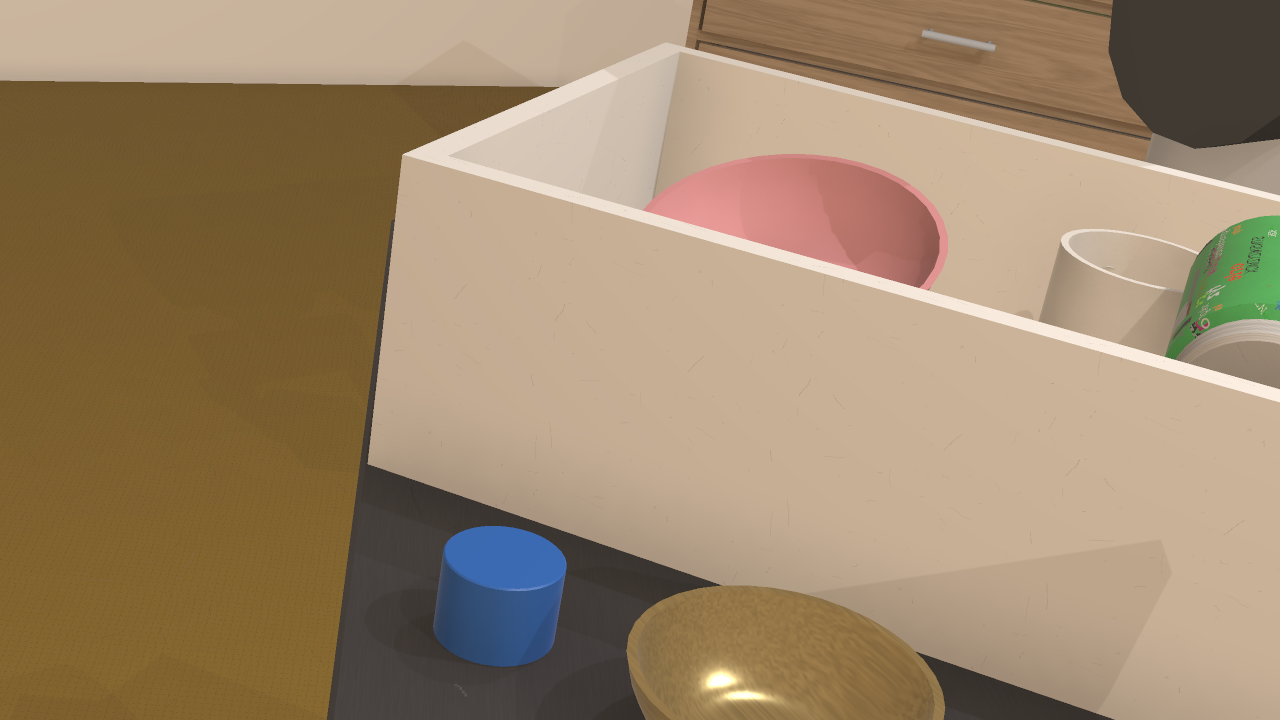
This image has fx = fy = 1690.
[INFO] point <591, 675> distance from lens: 52cm
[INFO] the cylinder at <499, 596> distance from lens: 51cm
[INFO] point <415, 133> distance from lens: 354cm
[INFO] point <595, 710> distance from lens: 51cm
